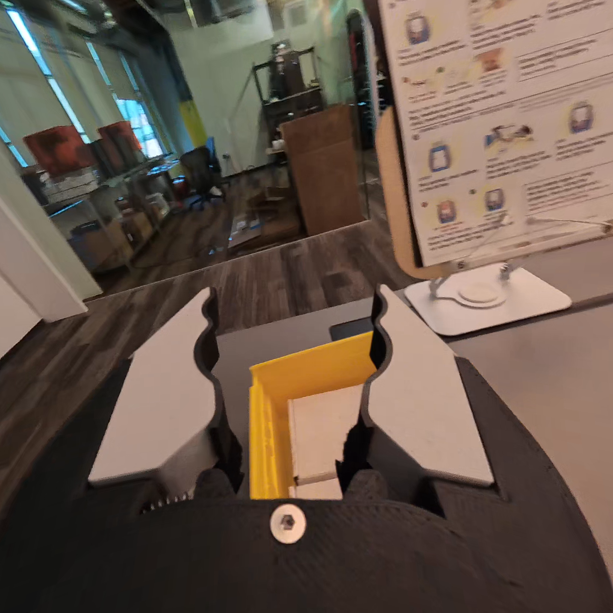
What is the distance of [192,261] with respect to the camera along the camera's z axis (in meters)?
3.19

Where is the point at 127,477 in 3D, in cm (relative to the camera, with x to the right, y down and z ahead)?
(-3.6, 3.4, 5.9)

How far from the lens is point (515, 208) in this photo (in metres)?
0.42

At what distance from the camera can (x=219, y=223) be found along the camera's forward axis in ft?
13.46

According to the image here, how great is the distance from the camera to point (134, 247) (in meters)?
3.50

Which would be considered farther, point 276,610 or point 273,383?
point 273,383

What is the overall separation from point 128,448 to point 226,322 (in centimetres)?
205.0

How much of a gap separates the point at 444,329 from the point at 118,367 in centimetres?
51.6

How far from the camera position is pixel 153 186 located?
4778 mm

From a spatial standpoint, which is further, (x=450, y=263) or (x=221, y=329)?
(x=221, y=329)

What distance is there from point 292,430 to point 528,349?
364 millimetres

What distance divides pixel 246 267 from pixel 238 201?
263.2 centimetres

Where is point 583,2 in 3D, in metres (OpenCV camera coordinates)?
(0.319, -0.353, 0.373)

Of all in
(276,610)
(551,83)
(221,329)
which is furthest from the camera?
(221,329)

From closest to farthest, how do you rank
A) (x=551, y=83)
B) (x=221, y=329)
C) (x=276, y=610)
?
(x=276, y=610), (x=551, y=83), (x=221, y=329)

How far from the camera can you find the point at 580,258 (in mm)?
602

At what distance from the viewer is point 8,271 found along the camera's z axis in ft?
8.10

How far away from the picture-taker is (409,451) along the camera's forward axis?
65mm

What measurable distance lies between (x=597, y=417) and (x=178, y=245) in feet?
13.17

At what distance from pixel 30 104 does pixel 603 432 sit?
5288 mm

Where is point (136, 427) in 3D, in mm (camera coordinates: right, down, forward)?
(-40, 28, 68)

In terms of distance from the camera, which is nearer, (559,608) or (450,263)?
(559,608)

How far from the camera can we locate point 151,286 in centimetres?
288.5
